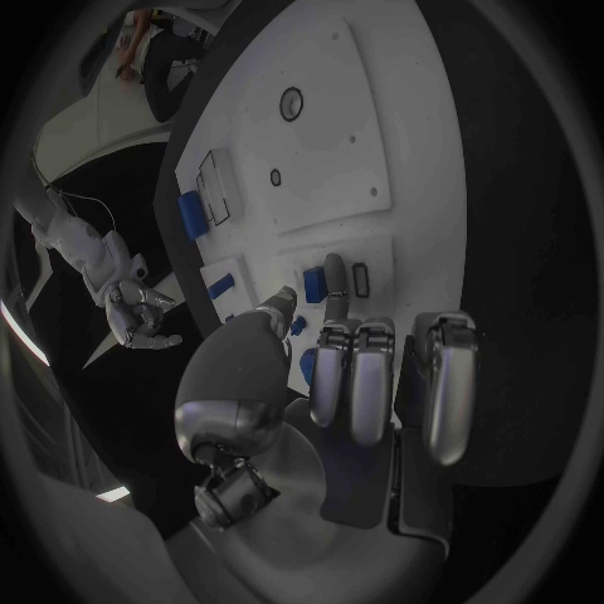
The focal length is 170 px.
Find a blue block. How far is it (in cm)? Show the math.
Position in the image: (195, 225)
Opposite edges: (186, 192), (199, 236)
Span in the image = sqrt((199 - 186)^2 + (236 - 192)^2) = 46 px
Physical span ≈ 5.9 cm
Depth = focal length * physical span / span in the image = 170 * 5.9 / 46 = 21.8 cm
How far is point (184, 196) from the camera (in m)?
0.200
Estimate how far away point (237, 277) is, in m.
0.228
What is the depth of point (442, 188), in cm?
7.7
